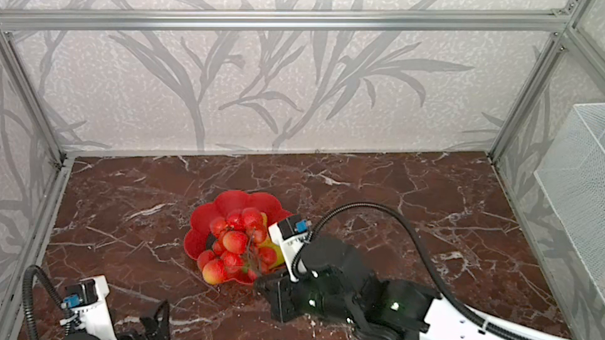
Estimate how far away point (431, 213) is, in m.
1.119
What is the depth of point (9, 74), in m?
1.036
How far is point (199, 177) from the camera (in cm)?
118.9
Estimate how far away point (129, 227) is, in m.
1.089
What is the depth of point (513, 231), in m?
1.091
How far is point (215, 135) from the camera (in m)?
1.240
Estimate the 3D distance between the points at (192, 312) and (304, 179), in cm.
44.6
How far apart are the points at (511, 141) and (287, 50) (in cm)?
64.9
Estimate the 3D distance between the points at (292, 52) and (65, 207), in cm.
65.9
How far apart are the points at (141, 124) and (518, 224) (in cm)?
97.3
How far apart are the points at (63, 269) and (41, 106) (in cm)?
41.1
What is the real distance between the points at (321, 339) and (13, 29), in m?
0.904
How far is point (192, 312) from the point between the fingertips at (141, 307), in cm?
25.0
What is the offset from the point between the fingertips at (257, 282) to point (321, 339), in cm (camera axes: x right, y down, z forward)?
12.7, 14.4, 16.2
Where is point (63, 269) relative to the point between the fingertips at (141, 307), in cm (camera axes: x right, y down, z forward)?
-24.6, -1.0, 29.8
